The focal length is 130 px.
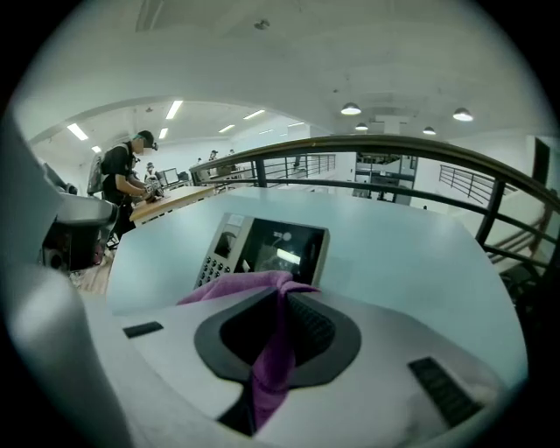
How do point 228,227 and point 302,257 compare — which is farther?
point 228,227

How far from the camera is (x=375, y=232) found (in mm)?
281

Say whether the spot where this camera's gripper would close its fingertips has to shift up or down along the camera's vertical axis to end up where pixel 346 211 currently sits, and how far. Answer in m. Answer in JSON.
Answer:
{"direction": "up", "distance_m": 0.084}

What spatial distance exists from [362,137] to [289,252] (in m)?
0.62

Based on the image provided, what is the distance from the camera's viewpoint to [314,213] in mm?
411

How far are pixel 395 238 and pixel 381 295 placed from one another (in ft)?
0.57

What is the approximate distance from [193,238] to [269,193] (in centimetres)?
44.3

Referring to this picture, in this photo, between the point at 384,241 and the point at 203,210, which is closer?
the point at 384,241

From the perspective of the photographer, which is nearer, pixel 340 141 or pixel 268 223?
pixel 268 223

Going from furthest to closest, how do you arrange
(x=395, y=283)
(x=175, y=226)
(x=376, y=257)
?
(x=175, y=226) > (x=376, y=257) > (x=395, y=283)

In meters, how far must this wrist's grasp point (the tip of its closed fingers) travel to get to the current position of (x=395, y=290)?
0.19

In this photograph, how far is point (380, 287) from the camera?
160 mm

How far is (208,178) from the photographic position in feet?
5.81

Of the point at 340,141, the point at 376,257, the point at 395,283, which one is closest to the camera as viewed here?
the point at 395,283

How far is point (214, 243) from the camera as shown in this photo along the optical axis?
17.2 cm

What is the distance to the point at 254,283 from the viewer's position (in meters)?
0.11

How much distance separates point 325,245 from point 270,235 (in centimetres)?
6.0

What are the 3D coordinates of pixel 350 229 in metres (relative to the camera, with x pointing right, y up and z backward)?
(0.173, -0.022, -0.305)

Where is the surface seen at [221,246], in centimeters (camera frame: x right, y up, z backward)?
(-7.9, -3.4, -16.6)

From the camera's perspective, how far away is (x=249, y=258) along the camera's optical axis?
14.4 cm

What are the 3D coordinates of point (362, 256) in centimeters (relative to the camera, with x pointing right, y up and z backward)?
(15.4, -6.8, -22.2)

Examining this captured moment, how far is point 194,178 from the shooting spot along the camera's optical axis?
1622 millimetres

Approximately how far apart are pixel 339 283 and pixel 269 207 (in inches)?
14.32

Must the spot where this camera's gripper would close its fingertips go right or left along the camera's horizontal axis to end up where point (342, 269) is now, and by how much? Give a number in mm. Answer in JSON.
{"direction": "right", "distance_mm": 111}

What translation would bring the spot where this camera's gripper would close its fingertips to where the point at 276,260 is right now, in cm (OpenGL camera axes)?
(0.2, 1.2, -2.6)

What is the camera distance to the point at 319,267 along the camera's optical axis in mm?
119

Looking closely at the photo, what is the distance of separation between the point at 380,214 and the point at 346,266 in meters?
0.26
